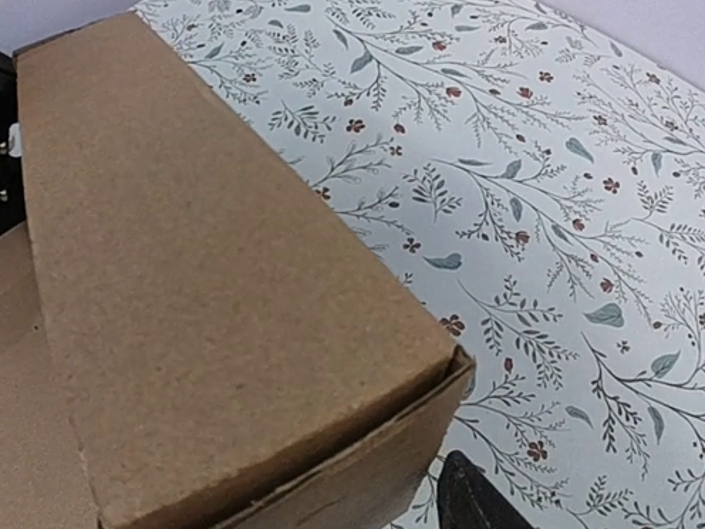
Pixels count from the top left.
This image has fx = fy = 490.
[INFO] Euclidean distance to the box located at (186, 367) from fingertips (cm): 5.1
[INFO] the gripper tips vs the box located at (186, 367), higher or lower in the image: lower
